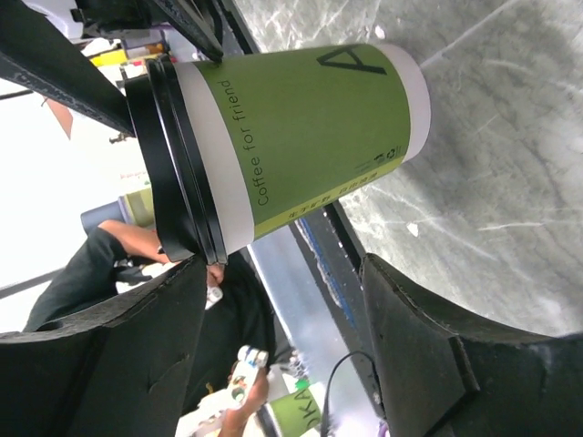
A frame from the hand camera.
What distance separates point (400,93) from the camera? Close to 15.2cm.
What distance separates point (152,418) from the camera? Close to 9.2cm.
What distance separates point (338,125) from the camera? Close to 13.8cm.
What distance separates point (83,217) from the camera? Close to 229.5cm.
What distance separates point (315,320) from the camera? Close to 49.8cm.
